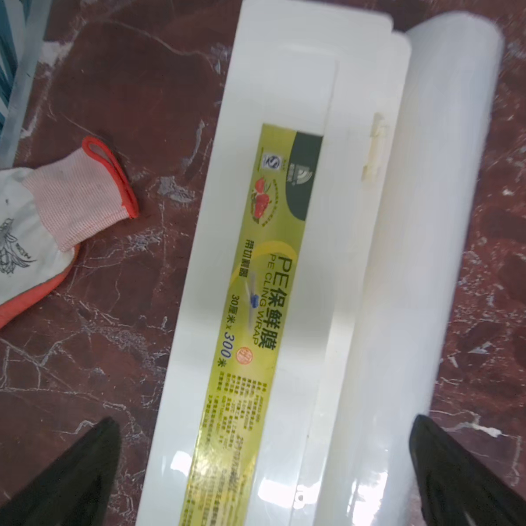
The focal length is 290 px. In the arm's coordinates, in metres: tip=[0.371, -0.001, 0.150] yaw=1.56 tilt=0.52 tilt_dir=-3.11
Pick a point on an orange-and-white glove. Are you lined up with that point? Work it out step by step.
Orange-and-white glove: at (17, 250)
Where the gripper would land: (265, 381)
Gap right in the image ≈ -0.193 m
Gap up in the image ≈ 0.067 m
Image right, in the arm's axes = (cos(yaw), sin(yaw)) = (cos(1.56), sin(1.56)) = (0.011, 1.000)
Image up, in the arm's axes = (-sin(yaw), cos(yaw)) = (-1.000, 0.011)
Move = gap right · image right + gap up · image up = -0.193 · (0.011, 1.000) + 0.067 · (-1.000, 0.011) = (-0.069, -0.192) m
Target = tip + move = (0.371, -0.001) + (-0.069, -0.192) = (0.302, -0.193) m
Length of the move = √((-0.069)² + (-0.192)²) = 0.204 m
Lined up (within 0.02 m)? 0.204 ≥ 0.02, so no
